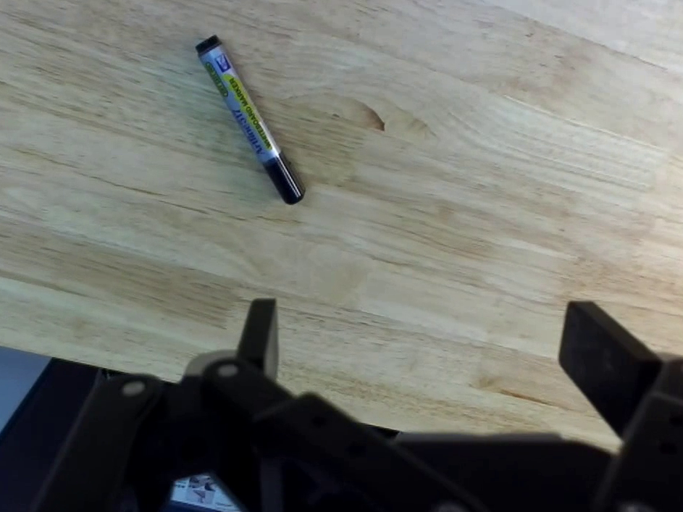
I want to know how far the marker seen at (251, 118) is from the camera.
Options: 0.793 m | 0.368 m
0.368 m
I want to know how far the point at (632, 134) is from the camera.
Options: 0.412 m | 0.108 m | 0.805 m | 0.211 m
0.412 m
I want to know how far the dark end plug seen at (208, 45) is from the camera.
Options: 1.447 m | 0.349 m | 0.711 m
0.349 m
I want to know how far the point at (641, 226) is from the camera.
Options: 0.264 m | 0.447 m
0.447 m
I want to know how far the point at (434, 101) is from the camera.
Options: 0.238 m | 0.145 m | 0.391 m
0.391 m
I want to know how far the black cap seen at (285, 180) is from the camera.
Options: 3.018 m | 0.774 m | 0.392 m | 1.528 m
0.392 m
